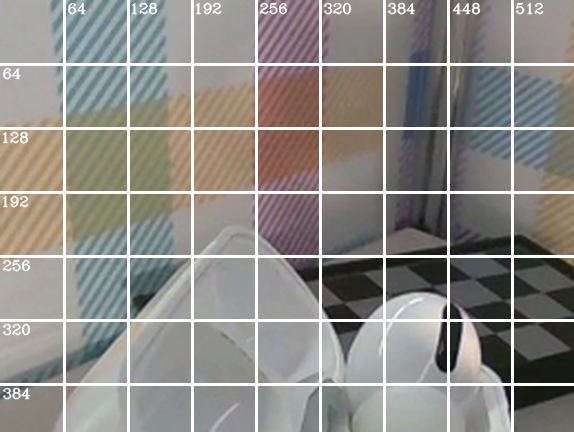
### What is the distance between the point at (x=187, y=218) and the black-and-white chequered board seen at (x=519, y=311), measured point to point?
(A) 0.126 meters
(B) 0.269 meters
B

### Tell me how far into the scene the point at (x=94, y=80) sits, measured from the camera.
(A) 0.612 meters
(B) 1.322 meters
A

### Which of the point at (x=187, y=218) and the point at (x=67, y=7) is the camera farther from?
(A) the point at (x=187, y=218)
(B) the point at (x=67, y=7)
A

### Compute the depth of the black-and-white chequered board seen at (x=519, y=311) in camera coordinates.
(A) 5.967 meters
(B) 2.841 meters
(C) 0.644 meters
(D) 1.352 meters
C

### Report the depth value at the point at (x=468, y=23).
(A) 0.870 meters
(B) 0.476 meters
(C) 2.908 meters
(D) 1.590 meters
A

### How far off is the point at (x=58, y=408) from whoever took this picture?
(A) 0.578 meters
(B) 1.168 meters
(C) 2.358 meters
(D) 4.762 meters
A

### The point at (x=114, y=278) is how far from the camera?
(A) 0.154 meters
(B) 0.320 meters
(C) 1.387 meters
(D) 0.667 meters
D

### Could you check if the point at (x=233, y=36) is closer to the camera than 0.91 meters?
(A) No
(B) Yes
B

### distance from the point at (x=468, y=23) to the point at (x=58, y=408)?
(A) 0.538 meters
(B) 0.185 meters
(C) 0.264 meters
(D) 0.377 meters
A

